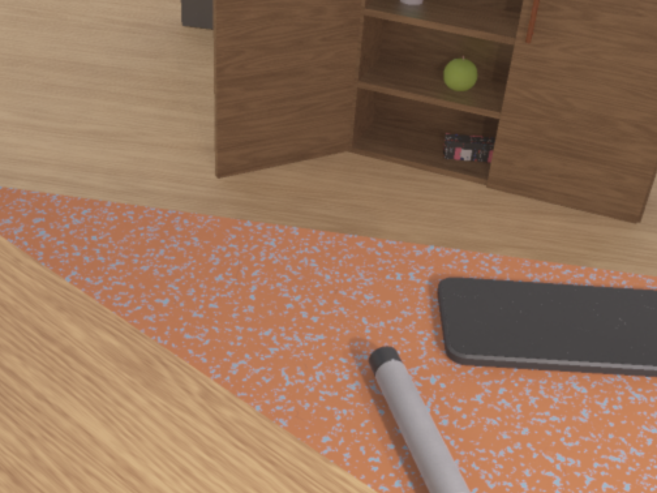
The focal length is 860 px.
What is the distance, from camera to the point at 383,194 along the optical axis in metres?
1.903

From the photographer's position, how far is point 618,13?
1665mm

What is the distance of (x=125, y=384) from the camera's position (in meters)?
0.448

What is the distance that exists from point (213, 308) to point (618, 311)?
0.794 feet

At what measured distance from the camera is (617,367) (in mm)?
475

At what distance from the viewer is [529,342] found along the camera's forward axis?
1.592 feet

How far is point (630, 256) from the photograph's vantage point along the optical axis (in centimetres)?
176.5

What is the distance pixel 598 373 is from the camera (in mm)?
478

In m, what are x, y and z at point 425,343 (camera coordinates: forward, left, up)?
(0.491, -0.056, -0.056)

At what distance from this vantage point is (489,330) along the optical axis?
492mm

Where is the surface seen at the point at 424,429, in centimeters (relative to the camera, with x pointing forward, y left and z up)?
(41.1, -4.6, -8.8)

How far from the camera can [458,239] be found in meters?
1.775

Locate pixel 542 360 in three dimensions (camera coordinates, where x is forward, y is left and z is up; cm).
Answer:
(47.4, -11.9, -6.3)
